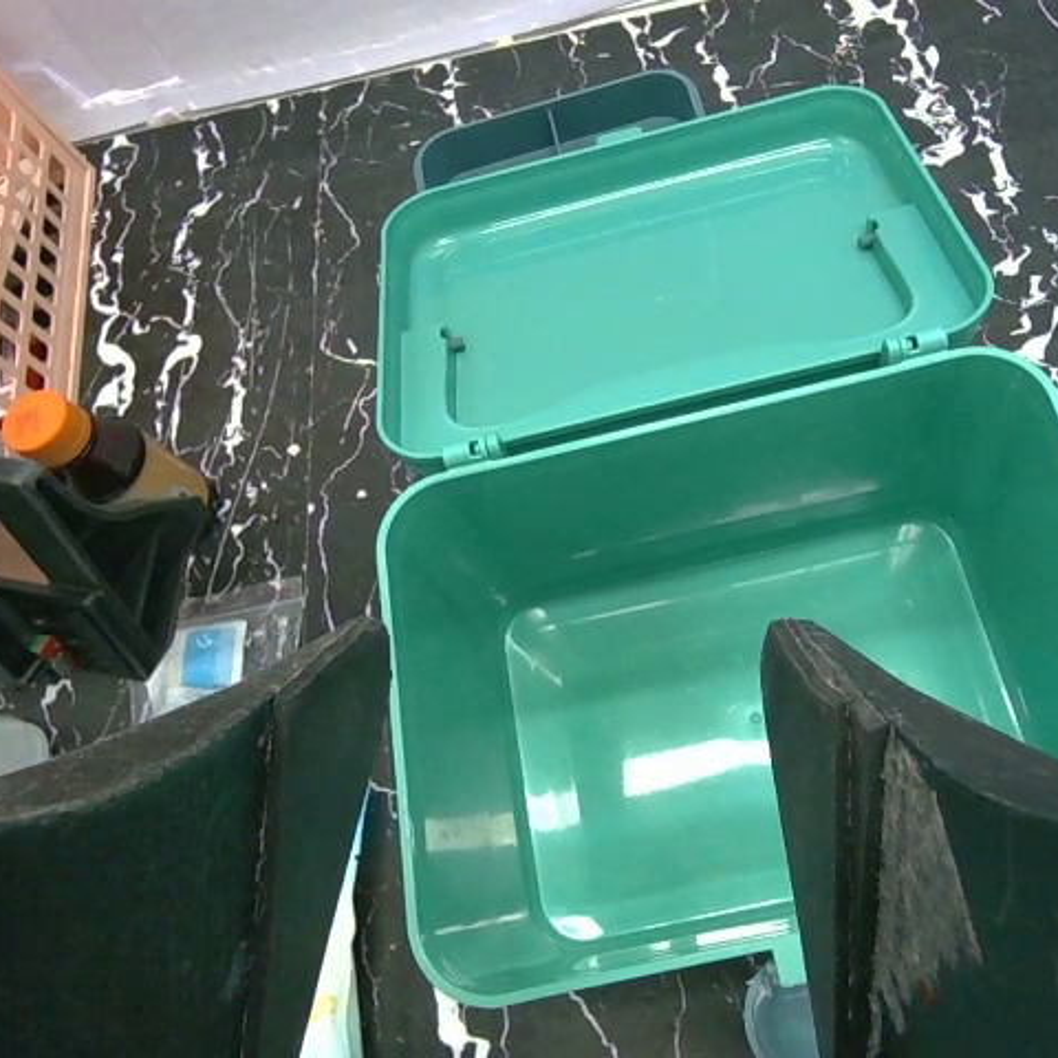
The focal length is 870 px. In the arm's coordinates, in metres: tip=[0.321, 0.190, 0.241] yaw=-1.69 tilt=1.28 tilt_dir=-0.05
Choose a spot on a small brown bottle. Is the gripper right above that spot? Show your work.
Small brown bottle: pixel (113, 461)
Going straight down, the gripper lands at: (699, 783)
Offset right in the picture ~ -0.240 m
Offset up in the picture ~ 0.131 m
Picture right, in the arm's axes = (cos(yaw), sin(yaw)) = (cos(-1.69), sin(-1.69)) = (-0.119, -0.993)
Picture up, in the arm's axes = (-sin(yaw), cos(yaw)) = (0.993, -0.119)
Move = offset right * picture right + offset up * picture up = -0.240 * (-0.119, -0.993) + 0.131 * (0.993, -0.119) = (0.159, 0.223) m
Goal = tip + move = (0.321, 0.190) + (0.159, 0.223) = (0.480, 0.413) m
Distance to move = sqrt(0.159**2 + 0.223**2) = 0.274 m
Lined up (within 0.02 m)? 0.274 >= 0.02, so no
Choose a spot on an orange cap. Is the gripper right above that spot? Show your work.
Orange cap: pixel (42, 428)
Going straight down, the gripper lands at: (699, 783)
Offset right in the picture ~ -0.251 m
Offset up in the picture ~ 0.134 m
Picture right, in the arm's axes = (cos(yaw), sin(yaw)) = (cos(-1.69), sin(-1.69)) = (-0.119, -0.993)
Picture up, in the arm's axes = (-sin(yaw), cos(yaw)) = (0.993, -0.119)
Move = offset right * picture right + offset up * picture up = -0.251 * (-0.119, -0.993) + 0.134 * (0.993, -0.119) = (0.163, 0.233) m
Goal = tip + move = (0.321, 0.190) + (0.163, 0.233) = (0.484, 0.423) m
Distance to move = sqrt(0.163**2 + 0.233**2) = 0.284 m
Lined up (within 0.02 m)? 0.284 >= 0.02, so no
